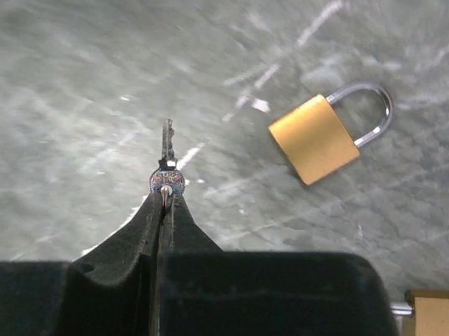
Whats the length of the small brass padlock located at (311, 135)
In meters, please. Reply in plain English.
From one end to the other, the small brass padlock located at (311, 135) is roughly 0.059 m.
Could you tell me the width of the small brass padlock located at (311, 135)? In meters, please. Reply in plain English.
The span of the small brass padlock located at (311, 135) from edge to edge is 0.036 m.
